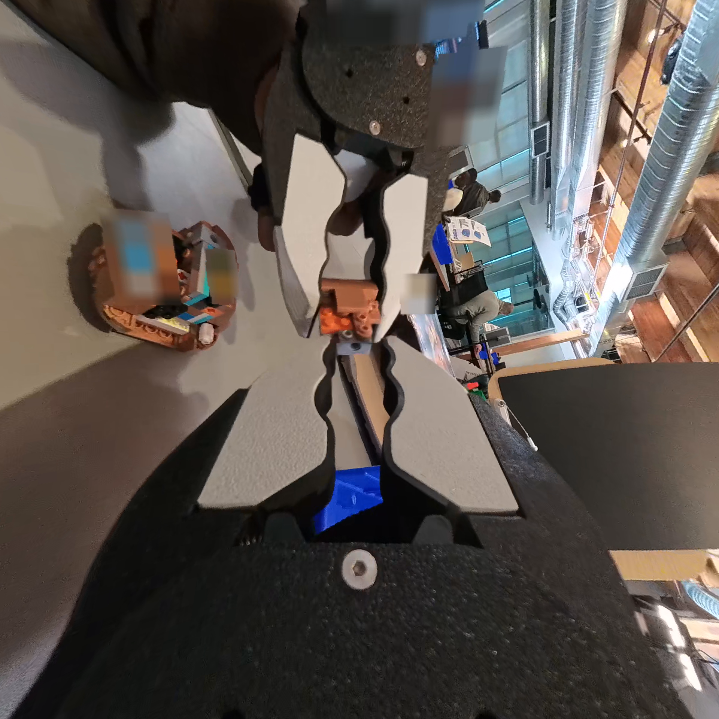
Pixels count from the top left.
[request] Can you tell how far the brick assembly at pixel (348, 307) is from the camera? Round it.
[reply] approx. 0.15 metres
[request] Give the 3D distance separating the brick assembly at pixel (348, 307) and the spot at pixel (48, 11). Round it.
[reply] approx. 0.22 metres
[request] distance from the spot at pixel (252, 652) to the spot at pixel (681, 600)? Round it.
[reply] approx. 6.93 metres
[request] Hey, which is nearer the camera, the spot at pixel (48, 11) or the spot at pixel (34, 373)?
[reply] the spot at pixel (34, 373)
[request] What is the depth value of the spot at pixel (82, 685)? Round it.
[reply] approx. 0.04 metres
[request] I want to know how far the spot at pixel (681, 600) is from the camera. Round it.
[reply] approx. 4.17 metres
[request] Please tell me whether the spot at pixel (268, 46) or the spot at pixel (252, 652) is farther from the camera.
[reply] the spot at pixel (268, 46)
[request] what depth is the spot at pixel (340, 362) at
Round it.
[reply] approx. 0.38 metres
